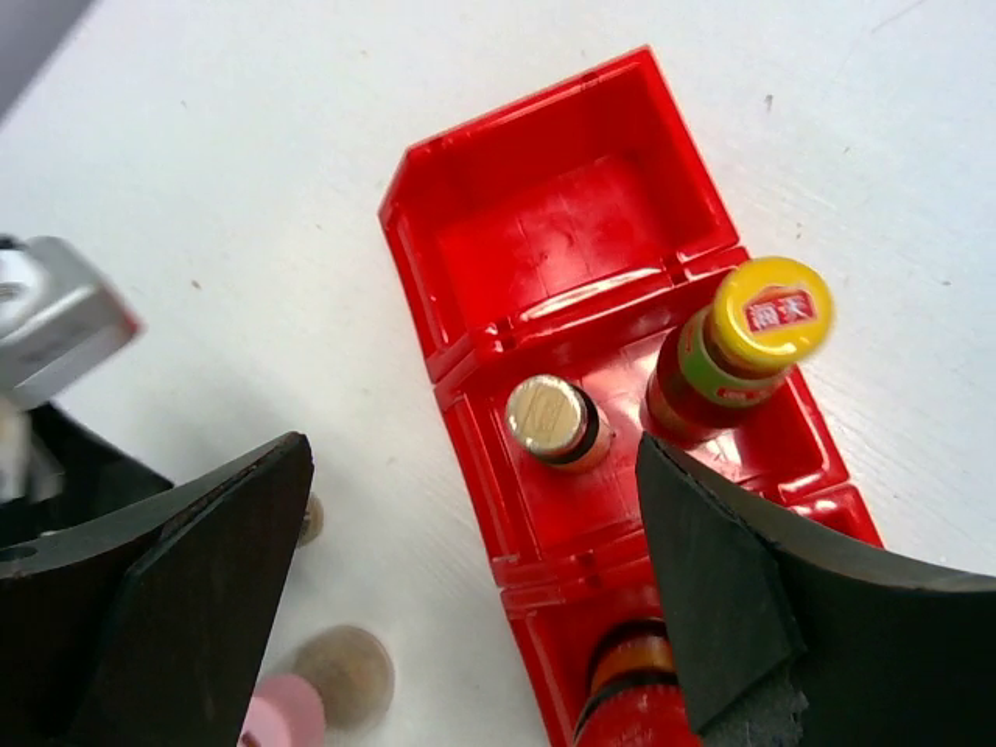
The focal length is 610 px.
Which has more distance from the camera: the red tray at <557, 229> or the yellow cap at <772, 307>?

That would be the red tray.

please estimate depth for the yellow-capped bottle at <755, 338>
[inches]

6.9 inches, roughly.

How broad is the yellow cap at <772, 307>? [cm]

I'd put it at 3.3 centimetres.

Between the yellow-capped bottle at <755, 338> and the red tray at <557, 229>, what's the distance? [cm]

Best guess: 23.7 centimetres.

